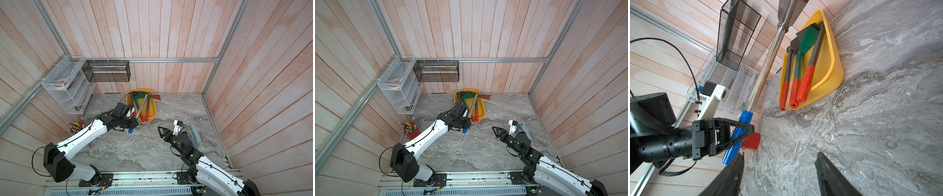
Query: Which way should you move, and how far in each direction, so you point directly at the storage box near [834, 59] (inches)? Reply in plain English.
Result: 5.0 inches to the right and 1.8 inches up to line up with the storage box near [834, 59].
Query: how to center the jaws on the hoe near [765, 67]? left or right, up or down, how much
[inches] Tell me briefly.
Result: You'd go 1.5 inches to the left and 1.1 inches up.
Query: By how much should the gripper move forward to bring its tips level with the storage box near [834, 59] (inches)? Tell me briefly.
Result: The storage box near [834, 59]: 8.4 inches.
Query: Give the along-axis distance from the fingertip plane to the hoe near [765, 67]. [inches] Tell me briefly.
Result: 8.1 inches or so.
